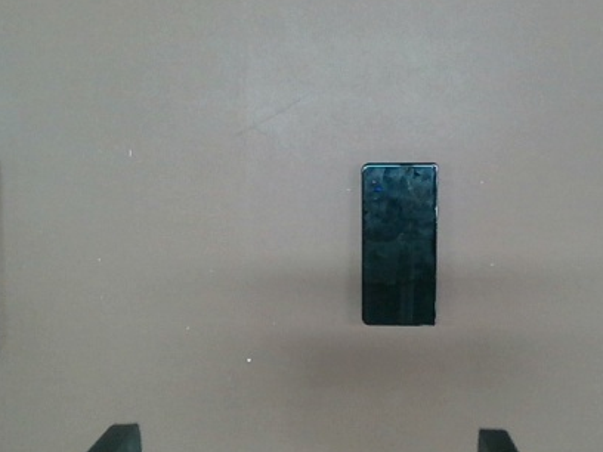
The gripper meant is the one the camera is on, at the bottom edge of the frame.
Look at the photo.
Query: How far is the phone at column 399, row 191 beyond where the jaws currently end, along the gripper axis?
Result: about 38.3 cm
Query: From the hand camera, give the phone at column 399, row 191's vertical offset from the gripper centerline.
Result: 5.6 cm up
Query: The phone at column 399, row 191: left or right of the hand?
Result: right
